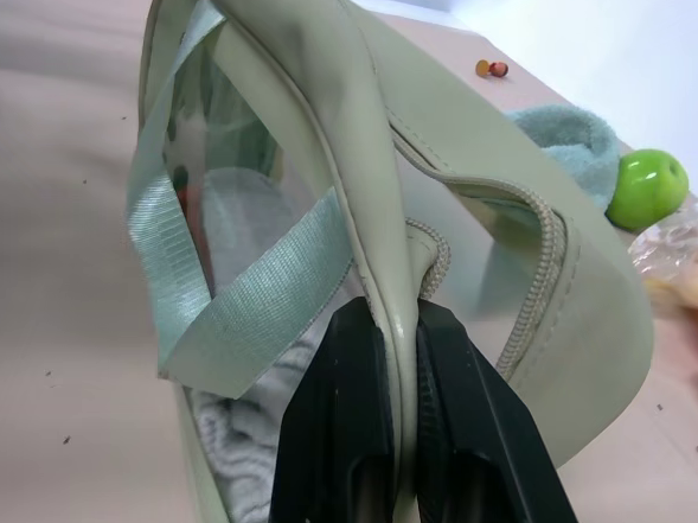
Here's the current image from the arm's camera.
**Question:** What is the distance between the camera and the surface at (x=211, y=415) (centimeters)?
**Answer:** Around 17.5 cm

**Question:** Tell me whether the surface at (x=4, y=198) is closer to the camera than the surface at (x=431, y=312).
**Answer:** No

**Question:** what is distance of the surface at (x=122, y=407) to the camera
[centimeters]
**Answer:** Around 19.7 cm

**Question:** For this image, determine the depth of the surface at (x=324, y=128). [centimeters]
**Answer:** Around 10.1 cm

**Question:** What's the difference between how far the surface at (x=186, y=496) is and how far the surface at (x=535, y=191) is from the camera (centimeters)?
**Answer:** Around 8.2 cm

